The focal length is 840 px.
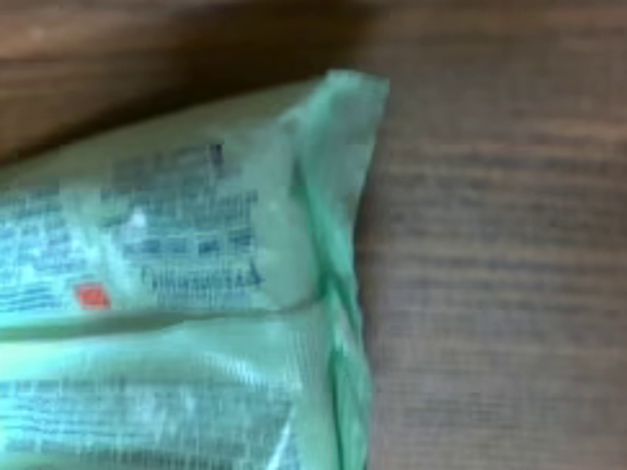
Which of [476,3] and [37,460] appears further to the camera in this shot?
[37,460]

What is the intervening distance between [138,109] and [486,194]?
6.0 centimetres

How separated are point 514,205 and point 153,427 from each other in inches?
2.80

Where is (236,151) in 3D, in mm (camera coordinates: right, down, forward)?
(-11, -12, 119)

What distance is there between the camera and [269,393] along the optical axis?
130 millimetres

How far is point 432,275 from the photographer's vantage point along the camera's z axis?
0.499ft

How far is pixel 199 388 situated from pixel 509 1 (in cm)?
7.5

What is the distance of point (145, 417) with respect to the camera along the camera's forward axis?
0.14 m

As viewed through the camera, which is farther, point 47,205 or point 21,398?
point 21,398

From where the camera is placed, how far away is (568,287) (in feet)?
0.50

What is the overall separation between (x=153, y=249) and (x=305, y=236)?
0.02 meters

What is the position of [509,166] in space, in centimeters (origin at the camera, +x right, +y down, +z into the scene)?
(3.1, -1.1, 14.1)

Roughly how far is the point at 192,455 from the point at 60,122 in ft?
0.20

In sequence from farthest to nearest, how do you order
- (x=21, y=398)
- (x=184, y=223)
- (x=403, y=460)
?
1. (x=403, y=460)
2. (x=21, y=398)
3. (x=184, y=223)

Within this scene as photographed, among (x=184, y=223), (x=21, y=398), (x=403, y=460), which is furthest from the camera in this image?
(x=403, y=460)

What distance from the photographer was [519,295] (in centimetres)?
15.2

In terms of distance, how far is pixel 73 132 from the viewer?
144 mm

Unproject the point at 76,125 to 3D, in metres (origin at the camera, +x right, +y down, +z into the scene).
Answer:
(-0.042, -0.019, 0.144)

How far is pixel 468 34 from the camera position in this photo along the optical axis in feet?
0.43

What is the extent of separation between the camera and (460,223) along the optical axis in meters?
0.15

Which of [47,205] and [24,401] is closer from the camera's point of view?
[47,205]

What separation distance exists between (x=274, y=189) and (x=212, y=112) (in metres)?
0.02

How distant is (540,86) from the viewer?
0.13 metres
